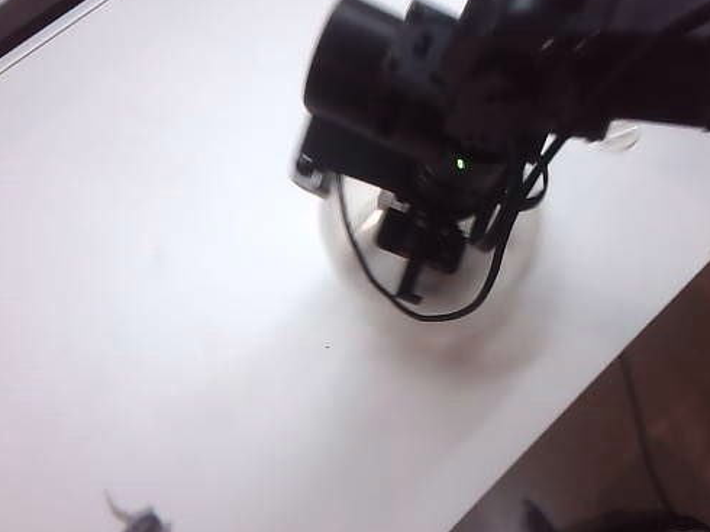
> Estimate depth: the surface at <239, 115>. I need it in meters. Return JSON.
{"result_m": 0.582}
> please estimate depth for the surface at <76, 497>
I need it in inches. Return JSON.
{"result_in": 19.0}
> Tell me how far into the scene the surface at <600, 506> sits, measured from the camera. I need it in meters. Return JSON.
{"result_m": 1.141}
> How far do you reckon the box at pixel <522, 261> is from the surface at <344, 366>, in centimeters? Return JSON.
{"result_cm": 16.2}
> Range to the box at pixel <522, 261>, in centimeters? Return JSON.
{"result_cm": 51.4}
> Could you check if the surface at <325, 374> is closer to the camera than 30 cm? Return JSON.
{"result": false}
